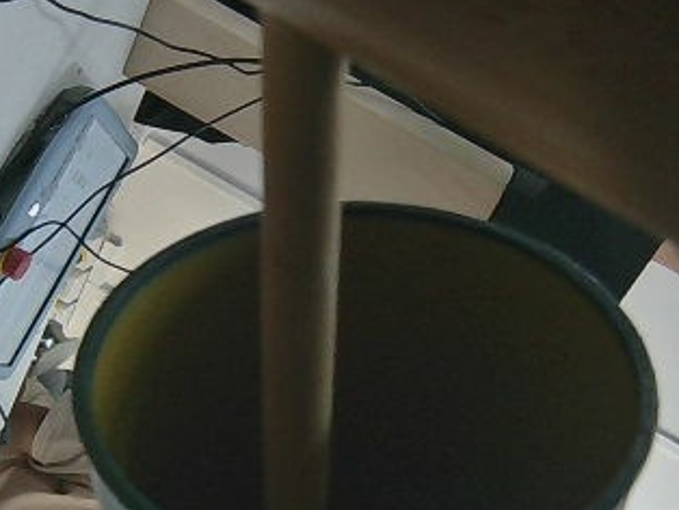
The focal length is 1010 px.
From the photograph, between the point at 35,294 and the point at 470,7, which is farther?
the point at 35,294

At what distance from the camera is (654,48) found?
4.64 inches

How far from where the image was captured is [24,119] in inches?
34.71

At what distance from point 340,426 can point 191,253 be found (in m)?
0.052

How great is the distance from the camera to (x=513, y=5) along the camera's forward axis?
118 mm

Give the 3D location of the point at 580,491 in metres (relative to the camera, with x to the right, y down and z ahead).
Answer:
(0.040, 0.039, 0.167)

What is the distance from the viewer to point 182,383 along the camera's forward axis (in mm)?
176

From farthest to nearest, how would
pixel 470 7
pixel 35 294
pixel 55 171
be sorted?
pixel 35 294, pixel 55 171, pixel 470 7

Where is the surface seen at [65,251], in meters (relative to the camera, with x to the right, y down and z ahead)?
(-0.290, -0.004, 1.058)

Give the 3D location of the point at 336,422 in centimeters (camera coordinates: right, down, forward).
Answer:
(-0.1, 3.3, 19.7)

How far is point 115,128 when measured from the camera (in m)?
1.024

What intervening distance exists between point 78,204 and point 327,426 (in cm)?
91.1

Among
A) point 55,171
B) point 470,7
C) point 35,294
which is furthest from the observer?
point 35,294

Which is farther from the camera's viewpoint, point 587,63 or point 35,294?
point 35,294

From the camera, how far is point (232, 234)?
0.172 meters

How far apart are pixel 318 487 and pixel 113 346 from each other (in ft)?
0.128

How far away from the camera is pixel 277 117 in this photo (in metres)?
0.127

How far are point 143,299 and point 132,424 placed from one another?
2.1 cm

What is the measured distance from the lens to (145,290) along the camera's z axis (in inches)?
6.39

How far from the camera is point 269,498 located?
0.508 feet

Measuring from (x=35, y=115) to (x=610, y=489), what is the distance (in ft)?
2.752
